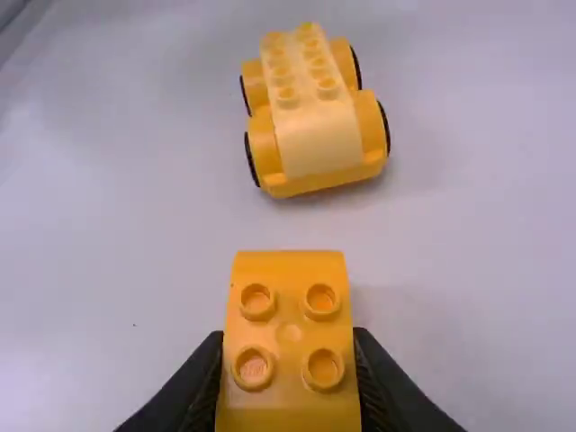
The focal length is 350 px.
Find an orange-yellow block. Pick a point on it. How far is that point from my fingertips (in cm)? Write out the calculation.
Where the fingertips would meet: pixel (291, 349), depth ≈ 9.5 cm
Orange-yellow block: pixel (289, 366), depth ≈ 8.1 cm
Ahead = object depth − fingertip depth = 8.1 − 9.5 = -1.4 cm
Right of the fingertips ≈ -0.1 cm
Down from the fingertips ≈ -0.1 cm
Total distance = √(ahead² + right² + down²) = √((-1.4)² + (-0.1)² + (-0.1)²) = 1.4 cm
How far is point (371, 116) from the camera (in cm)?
14.4
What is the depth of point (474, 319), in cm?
12.0
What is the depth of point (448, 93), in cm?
18.8
